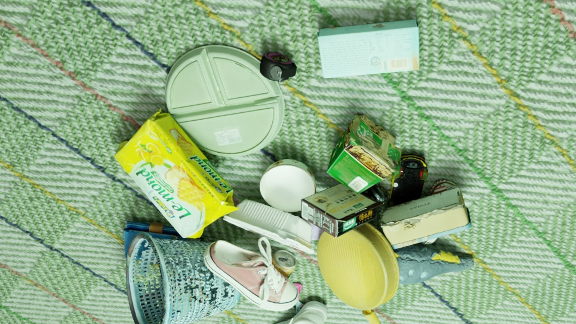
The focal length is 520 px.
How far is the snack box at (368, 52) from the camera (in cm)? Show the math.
Opposite edges: (319, 54), (419, 44)
Physical size parallel to the image plane ~ 17.3 cm
Size in pixels = sqrt((419 - 319)**2 + (54 - 44)**2) = 100 px
Distance = focal length * physical size / size in pixels = 520 * 17.3 / 100 = 90.0 cm
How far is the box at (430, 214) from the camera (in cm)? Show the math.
Opposite edges: (382, 231), (466, 207)
Physical size parallel to the image plane ~ 17.3 cm
Size in pixels = sqrt((466 - 382)**2 + (231 - 207)**2) = 87 px
Distance = focal length * physical size / size in pixels = 520 * 17.3 / 87 = 103.4 cm
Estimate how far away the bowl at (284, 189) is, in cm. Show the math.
Opposite edges: (259, 186), (315, 186)
Physical size parallel to the image plane ~ 11.5 cm
Size in pixels = 315 - 259 = 56 px
Distance = focal length * physical size / size in pixels = 520 * 11.5 / 56 = 106.8 cm
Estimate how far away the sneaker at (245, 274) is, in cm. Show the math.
Opposite edges: (213, 242), (295, 304)
Physical size parallel to the image plane ~ 21.6 cm
Size in pixels = sqrt((295 - 213)**2 + (304 - 242)**2) = 103 px
Distance = focal length * physical size / size in pixels = 520 * 21.6 / 103 = 109.0 cm
